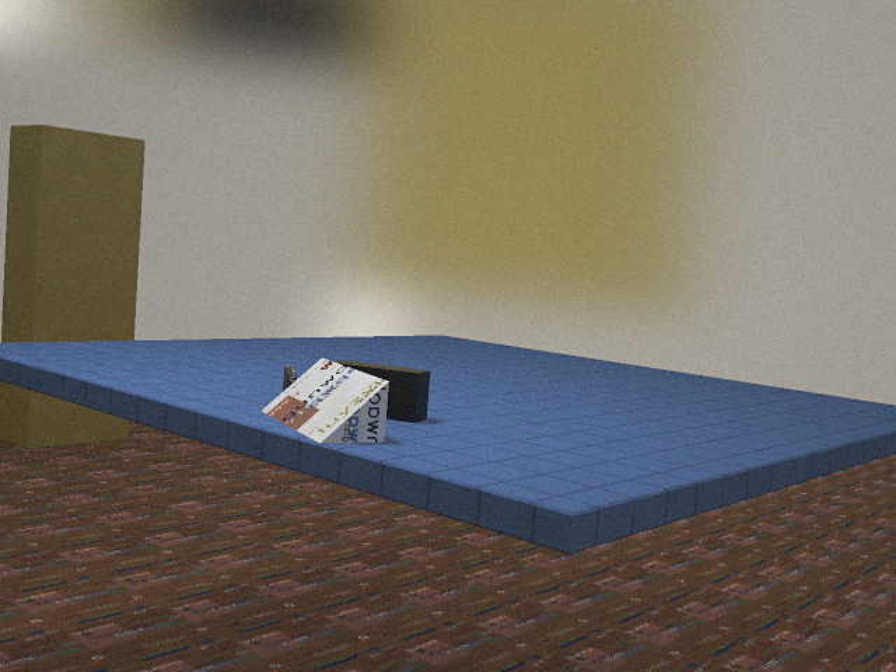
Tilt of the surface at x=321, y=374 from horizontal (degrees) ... 42
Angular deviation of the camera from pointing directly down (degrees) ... 85
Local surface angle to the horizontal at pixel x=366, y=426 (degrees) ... 90
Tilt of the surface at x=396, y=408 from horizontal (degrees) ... 90
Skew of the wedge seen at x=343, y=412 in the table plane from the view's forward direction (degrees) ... 29
